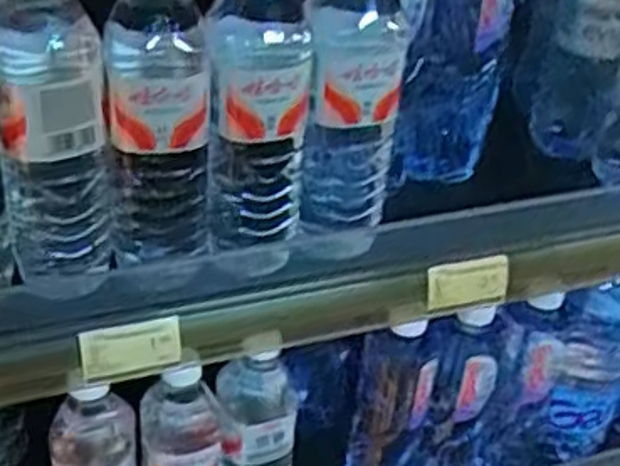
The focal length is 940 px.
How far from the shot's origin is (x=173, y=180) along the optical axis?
0.586 meters

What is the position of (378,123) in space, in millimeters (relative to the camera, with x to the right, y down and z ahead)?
(44, -71, 614)

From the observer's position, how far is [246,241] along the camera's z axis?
2.058 ft

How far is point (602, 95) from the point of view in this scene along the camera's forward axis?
2.533 ft

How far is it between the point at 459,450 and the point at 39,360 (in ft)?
1.402

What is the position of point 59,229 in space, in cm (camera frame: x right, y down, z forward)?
(-15.7, -0.2, 58.3)

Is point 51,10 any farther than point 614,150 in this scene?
No

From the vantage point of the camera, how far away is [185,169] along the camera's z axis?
1.911 feet

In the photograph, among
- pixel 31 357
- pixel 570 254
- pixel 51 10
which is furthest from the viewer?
pixel 570 254

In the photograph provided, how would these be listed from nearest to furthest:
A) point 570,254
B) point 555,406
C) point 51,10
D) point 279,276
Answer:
point 51,10
point 279,276
point 570,254
point 555,406

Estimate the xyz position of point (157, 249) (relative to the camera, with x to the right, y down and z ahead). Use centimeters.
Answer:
(-9.9, 1.1, 60.7)

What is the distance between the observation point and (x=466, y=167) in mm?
776

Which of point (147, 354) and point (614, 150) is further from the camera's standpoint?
point (614, 150)

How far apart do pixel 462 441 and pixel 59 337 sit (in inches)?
16.28

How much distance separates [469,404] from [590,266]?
0.163m

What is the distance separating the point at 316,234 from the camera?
0.648 m

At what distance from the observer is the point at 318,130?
0.598 m

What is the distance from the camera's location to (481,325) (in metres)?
0.791

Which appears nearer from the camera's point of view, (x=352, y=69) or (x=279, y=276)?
(x=352, y=69)

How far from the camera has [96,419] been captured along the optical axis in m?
0.725

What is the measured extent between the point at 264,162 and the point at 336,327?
0.156m

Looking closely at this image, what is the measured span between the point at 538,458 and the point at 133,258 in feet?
1.658

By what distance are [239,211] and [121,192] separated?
0.257 feet
